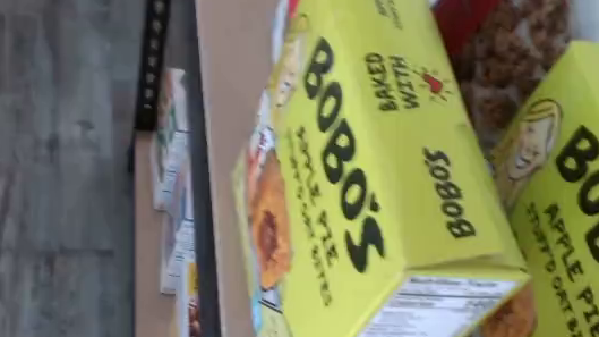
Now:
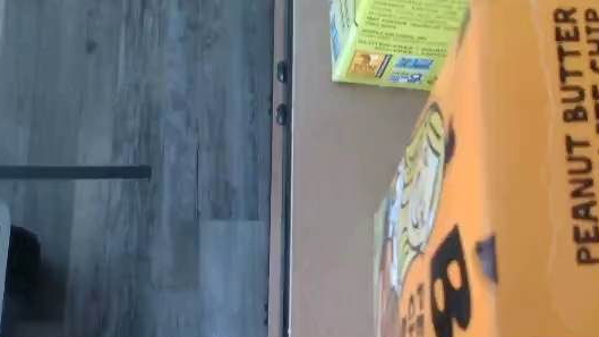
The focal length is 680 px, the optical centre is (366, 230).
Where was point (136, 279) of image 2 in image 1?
out of view
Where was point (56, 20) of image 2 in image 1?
out of view
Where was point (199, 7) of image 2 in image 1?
[55, 294]
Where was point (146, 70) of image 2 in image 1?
out of view
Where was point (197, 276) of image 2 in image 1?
out of view
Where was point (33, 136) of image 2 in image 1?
out of view
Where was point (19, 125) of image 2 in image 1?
out of view
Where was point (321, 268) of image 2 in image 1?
out of view
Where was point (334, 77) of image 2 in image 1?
out of view
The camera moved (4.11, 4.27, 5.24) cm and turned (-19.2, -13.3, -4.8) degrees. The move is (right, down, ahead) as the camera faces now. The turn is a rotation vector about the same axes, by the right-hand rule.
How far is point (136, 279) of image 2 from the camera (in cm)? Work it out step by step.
Match in image 1: out of view, so can't triangulate
Estimated depth ≈ 94.9 cm
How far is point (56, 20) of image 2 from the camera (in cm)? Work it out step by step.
Match in image 1: out of view, so can't triangulate
Estimated depth ≈ 103.4 cm
